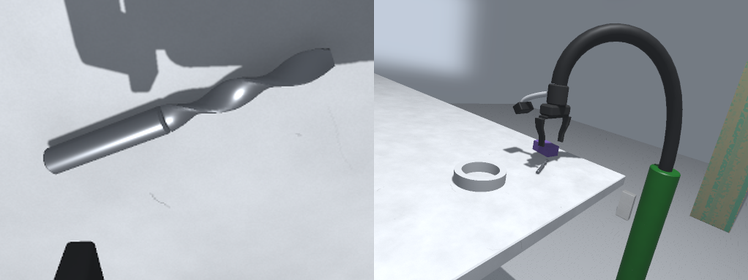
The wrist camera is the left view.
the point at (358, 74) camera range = 0.14 meters.
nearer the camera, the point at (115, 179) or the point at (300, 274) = The point at (115, 179).
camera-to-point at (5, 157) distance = 0.17 meters.
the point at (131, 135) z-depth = 0.15 meters.
